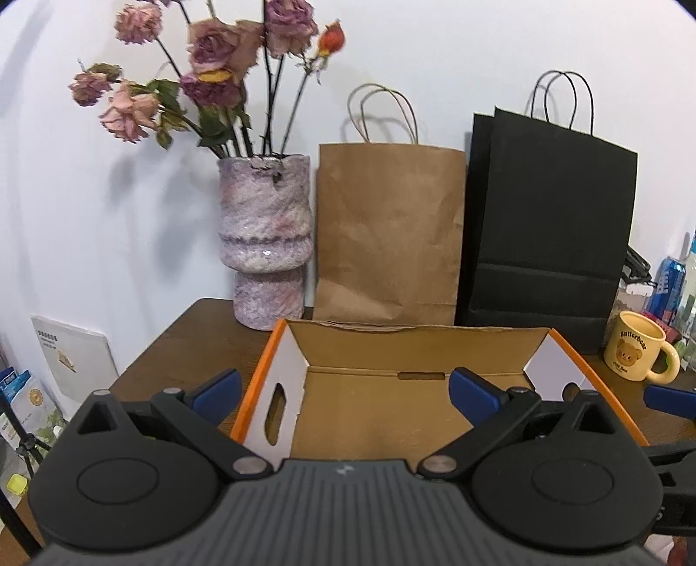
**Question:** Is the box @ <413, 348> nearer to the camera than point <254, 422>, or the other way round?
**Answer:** point <254, 422>

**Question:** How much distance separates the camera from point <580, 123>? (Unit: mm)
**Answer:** approximately 384 mm

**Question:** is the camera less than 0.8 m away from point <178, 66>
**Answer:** yep

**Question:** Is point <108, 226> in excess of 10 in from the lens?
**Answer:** yep

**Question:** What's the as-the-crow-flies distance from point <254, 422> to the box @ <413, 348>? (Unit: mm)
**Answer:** approximately 204 mm

